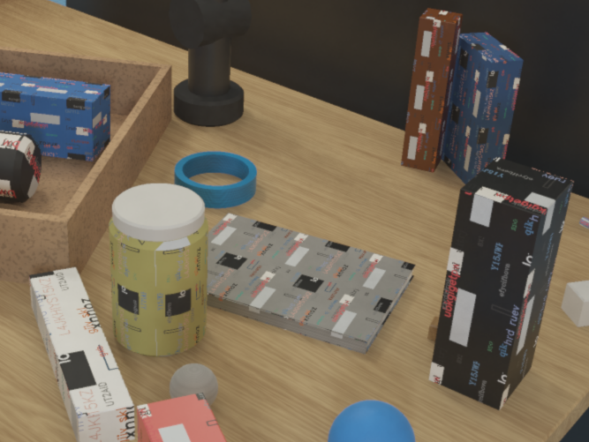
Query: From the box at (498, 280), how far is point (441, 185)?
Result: 16.1 inches or so.
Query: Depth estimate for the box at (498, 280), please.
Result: Looks like 31.9 inches.
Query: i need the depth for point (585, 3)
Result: It's 47.2 inches away.
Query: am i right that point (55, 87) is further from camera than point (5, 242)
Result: Yep.
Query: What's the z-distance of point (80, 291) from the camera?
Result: Looks like 36.0 inches.
